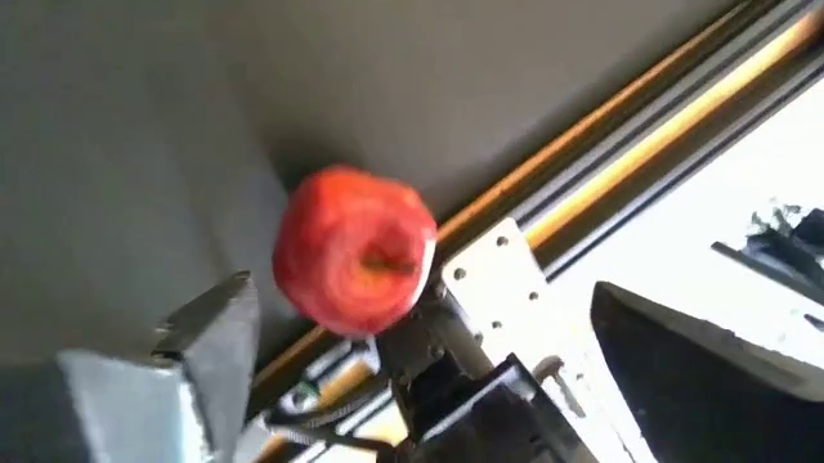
What width must the gripper clear to close on the red apple seen at column 355, row 237? Answer in cm. -> About 6.6 cm
